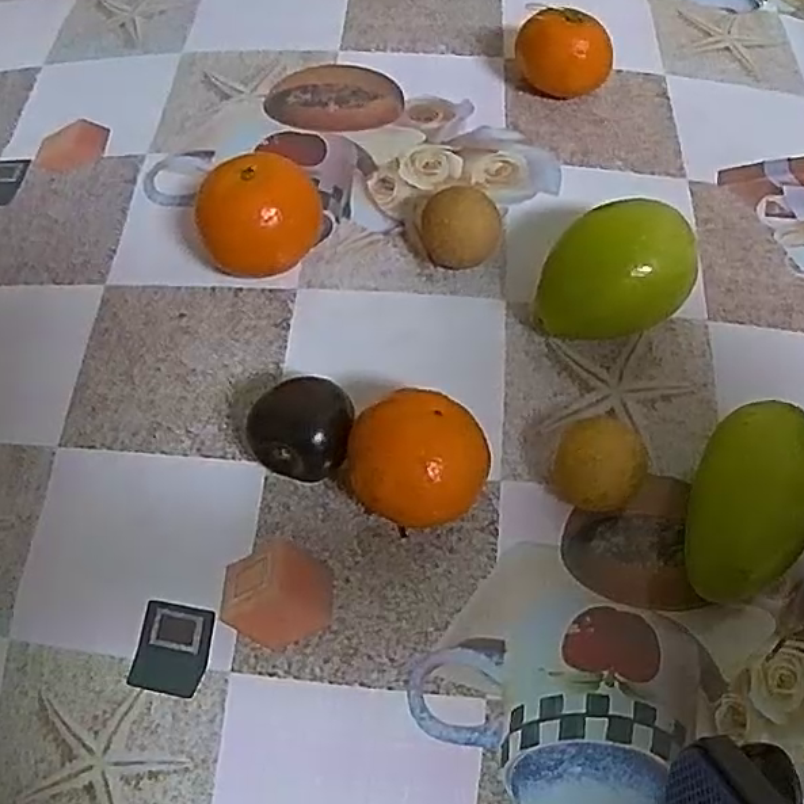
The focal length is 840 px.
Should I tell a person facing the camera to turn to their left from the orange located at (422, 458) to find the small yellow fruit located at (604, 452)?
Yes.
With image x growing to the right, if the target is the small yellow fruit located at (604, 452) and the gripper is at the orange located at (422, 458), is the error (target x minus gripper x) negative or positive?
Positive.
